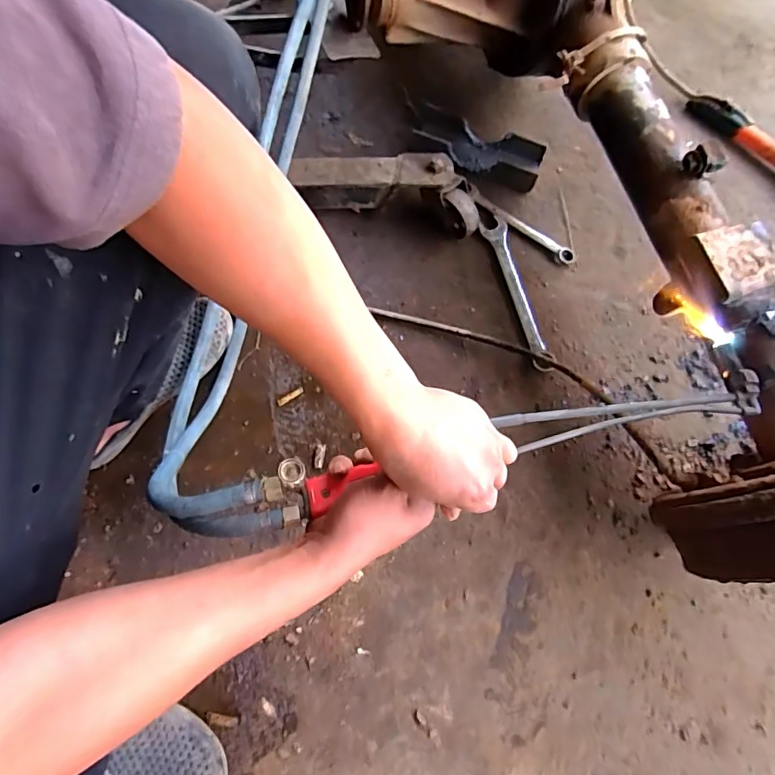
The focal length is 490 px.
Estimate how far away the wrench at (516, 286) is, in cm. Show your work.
Opposite edges: (492, 227), (546, 353)
Real span across the line of sight ≈ 20.0 cm
Span in the image = √((546 − 492)² + (353 − 227)²) = 137 px
Depth = focal length × real span ÷ span in the image = 490 × 20.0 ÷ 137 = 71.5 cm
